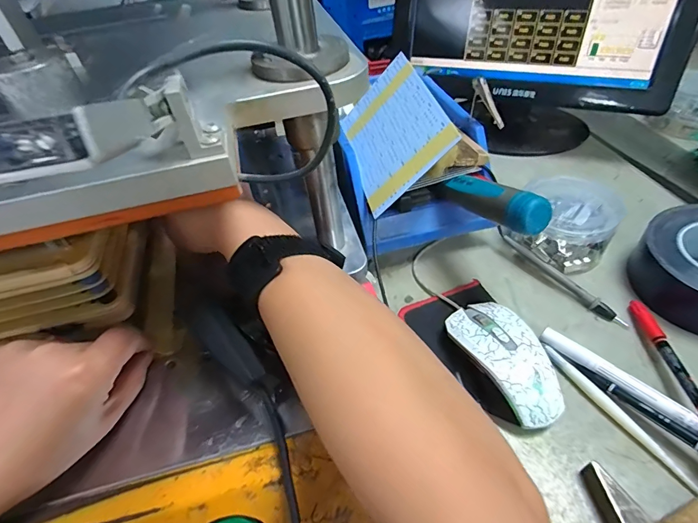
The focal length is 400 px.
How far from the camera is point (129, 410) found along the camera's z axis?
0.27 meters

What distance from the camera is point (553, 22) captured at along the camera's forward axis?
0.49 m

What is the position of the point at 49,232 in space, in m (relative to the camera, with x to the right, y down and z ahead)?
(-0.137, -0.013, 0.183)

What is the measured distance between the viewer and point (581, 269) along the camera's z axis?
424mm

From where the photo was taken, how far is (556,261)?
422 mm

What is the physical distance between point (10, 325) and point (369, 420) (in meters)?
0.24

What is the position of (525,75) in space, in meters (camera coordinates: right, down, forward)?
(0.236, -0.248, 0.527)

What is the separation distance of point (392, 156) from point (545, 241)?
7.72 inches

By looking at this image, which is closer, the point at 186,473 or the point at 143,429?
the point at 186,473

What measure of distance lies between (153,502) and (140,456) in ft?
0.16

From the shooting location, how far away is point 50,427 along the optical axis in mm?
209

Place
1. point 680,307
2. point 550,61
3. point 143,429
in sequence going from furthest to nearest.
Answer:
point 550,61 → point 680,307 → point 143,429

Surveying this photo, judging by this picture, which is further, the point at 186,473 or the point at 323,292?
the point at 186,473

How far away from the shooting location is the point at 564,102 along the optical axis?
52.4 centimetres

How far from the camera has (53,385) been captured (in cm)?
20.9

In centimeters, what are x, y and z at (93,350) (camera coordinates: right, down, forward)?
(-14.6, 5.1, 22.9)

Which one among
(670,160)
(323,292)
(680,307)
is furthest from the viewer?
(670,160)

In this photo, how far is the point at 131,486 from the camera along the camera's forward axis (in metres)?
0.24

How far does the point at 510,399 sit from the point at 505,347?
4.1 centimetres

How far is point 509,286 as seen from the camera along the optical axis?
417mm

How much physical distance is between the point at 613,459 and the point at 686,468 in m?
0.05

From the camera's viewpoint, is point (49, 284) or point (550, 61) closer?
point (49, 284)

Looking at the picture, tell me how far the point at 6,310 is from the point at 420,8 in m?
0.58
